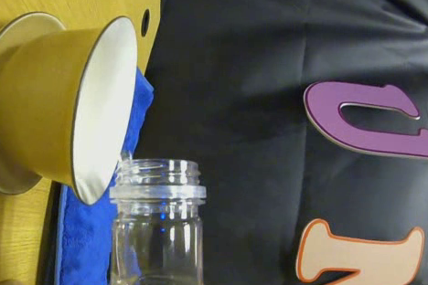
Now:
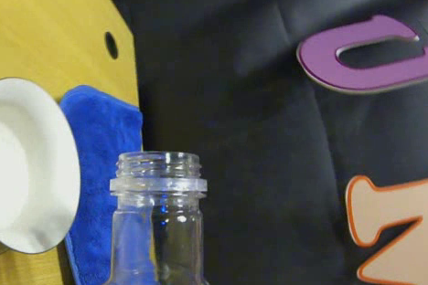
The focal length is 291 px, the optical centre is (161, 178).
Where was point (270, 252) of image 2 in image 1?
[216, 263]
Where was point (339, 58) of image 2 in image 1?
[340, 111]
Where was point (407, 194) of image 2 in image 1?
[354, 248]
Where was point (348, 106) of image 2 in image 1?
[332, 156]
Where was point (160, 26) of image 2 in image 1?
[196, 23]
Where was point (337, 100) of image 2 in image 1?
[324, 147]
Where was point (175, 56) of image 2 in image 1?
[196, 56]
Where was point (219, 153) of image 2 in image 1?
[203, 159]
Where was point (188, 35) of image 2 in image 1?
[219, 42]
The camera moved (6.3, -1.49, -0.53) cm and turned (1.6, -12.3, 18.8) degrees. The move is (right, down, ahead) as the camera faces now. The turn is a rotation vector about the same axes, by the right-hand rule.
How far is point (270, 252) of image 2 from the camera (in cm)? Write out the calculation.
In image 1: (216, 263)
Lens distortion: too large to triangulate
Estimated depth ≈ 43.5 cm
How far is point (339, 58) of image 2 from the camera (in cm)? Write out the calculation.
In image 1: (340, 111)
Lens distortion: too large to triangulate
Estimated depth ≈ 42.0 cm
